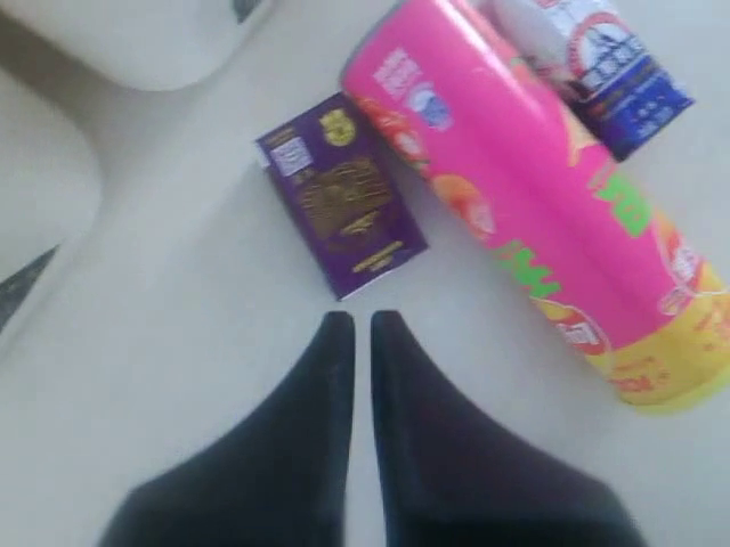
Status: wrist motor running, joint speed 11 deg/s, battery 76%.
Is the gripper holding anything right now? No, the gripper's jaws are empty.
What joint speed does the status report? 11 deg/s
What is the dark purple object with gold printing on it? It is a small box.
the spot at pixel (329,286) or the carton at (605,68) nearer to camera carton at (605,68)
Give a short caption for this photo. Gripper above packaged items on a white surface
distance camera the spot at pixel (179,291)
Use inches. 11.4
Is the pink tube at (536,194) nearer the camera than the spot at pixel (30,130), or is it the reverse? spot at pixel (30,130)
